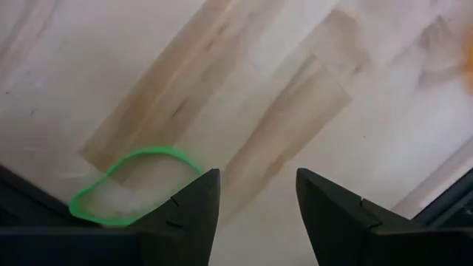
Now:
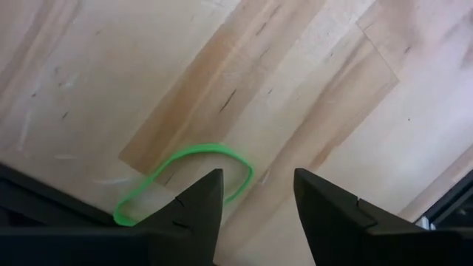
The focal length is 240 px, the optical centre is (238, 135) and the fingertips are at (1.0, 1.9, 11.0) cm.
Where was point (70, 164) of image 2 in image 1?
[34, 156]
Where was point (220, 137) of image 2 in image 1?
[173, 141]
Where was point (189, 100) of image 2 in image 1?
[144, 104]
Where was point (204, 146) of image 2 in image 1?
[157, 149]
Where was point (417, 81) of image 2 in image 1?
[370, 101]
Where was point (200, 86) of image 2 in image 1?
[154, 93]
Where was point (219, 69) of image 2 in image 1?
[171, 79]
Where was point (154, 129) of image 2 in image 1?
[111, 130]
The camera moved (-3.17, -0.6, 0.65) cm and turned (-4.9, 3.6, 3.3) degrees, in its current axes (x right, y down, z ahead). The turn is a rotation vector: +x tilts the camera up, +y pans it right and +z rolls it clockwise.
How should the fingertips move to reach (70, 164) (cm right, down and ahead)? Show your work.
Same point in image 1: (34, 156)
Lens distortion: small
Corrected for the turn = (34, 156) rotated by (4.9, -3.6, -3.3) degrees = (9, 149)
Shift in x = 9 − 70 = -61 px
Pixels from centre = 9 − 238 = -229 px
Depth = (focal length × move right − pixels from centre × move ahead) / shift = (240 × (-3.17) − (-229) × 0.65) / (-61) = (-760.8 − (-148.85)) / (-61) = -611.95 / (-61) = 10.0 cm
Right of the camera = (x − centre x) × depth / focal length = (70 − 238) × 10.0 / 240 = -7.0 cm
Down from the camera = (y − centre y) × depth / focal length = (164 − 135) × 10.0 / 240 = 1.2 cm
From the fingertips = (right, down, depth) − fingertips = (-7.0, 1.2, 10.0) − (1.0, 1.9, 11.0) = (-8.0, -0.7, -1.0) cm
Is that point where the fingertips would close? no
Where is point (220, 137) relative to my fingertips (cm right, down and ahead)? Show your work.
Same point in image 1: (173, 141)
Lens distortion: small
Corrected for the turn = (173, 141) rotated by (4.9, -3.6, -3.3) degrees = (156, 125)
Shift in x = 156 − 220 = -64 px
Pixels from centre = 156 − 238 = -82 px
Depth = (focal length × move right − pixels from centre × move ahead) / shift = (240 × (-3.17) − (-82) × 0.65) / (-64) = (-760.8 − (-53.3)) / (-64) = -707.5 / (-64) = 11.1 cm
Right of the camera = (x − centre x) × depth / focal length = (220 − 238) × 11.1 / 240 = -0.8 cm
Down from the camera = (y − centre y) × depth / focal length = (137 − 135) × 11.1 / 240 = 0.1 cm
From the fingertips = (right, down, depth) − fingertips = (-0.8, 0.1, 11.1) − (1.0, 1.9, 11.0) = (-1.8, -1.8, 0.1) cm
Is that point where the fingertips would close? maybe
